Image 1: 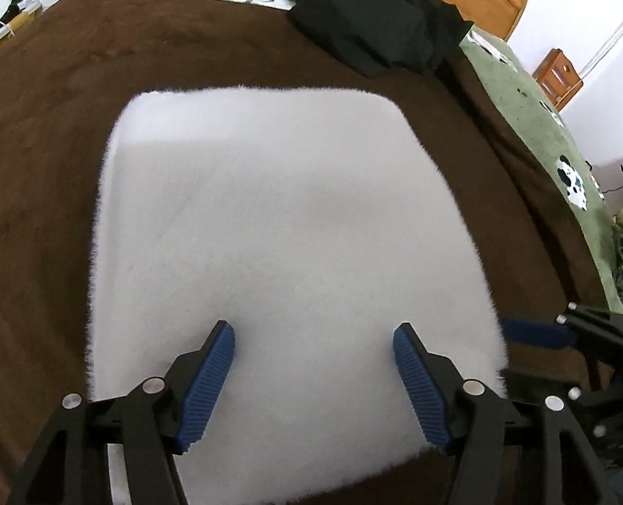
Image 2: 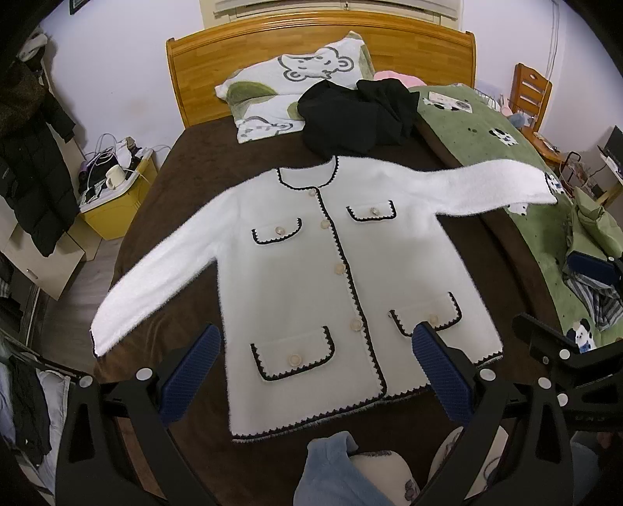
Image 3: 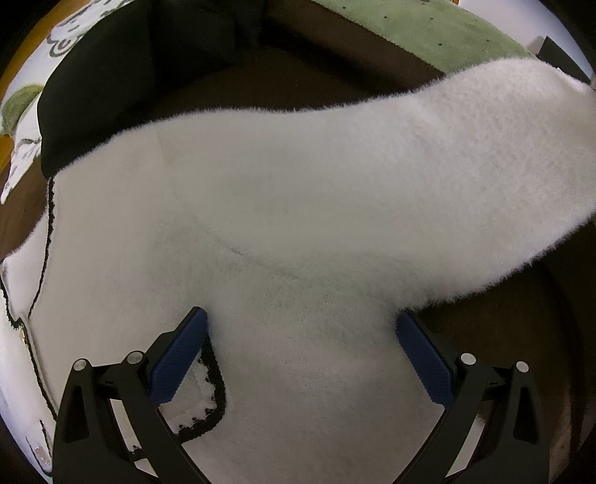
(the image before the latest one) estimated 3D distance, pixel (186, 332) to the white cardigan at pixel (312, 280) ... 9.8 in
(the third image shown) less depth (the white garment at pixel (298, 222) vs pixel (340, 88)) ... The white garment at pixel (298, 222)
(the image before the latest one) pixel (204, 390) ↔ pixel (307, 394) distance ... 6.5 in
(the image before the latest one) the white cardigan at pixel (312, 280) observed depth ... 16.7 in
